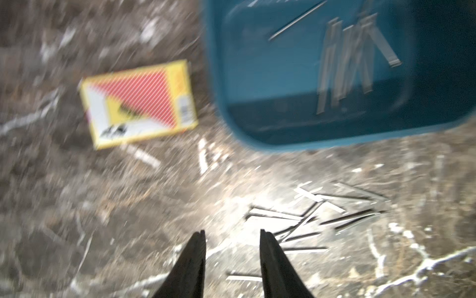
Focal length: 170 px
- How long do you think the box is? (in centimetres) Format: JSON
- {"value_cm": 11.1}
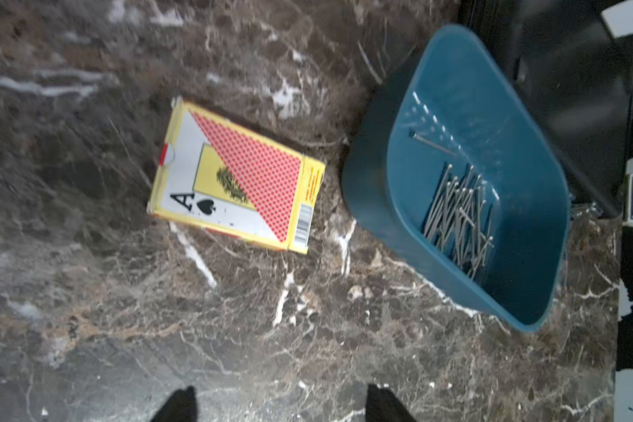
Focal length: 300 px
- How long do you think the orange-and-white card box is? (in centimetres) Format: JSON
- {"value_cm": 10.4}
